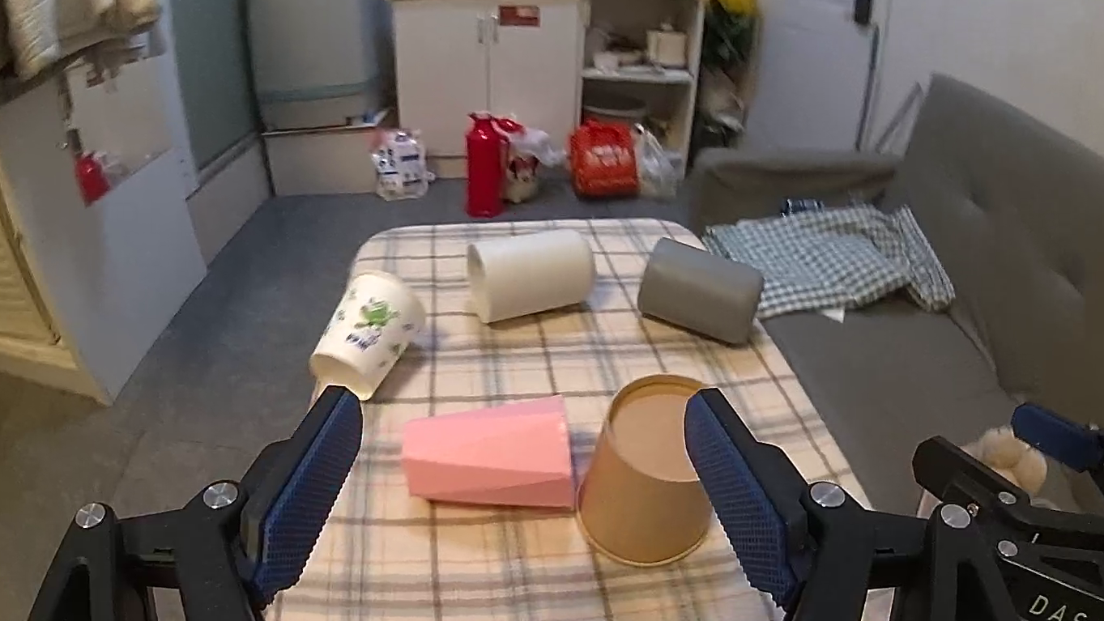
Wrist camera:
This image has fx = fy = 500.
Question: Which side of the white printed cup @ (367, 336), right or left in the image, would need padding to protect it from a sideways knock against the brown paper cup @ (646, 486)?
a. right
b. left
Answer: a

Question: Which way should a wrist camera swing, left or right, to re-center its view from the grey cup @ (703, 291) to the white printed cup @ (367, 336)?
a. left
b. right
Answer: a

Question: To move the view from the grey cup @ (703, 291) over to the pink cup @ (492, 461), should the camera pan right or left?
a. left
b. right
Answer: a

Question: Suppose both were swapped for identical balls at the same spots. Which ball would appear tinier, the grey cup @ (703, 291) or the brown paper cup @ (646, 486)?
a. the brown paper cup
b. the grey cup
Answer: b

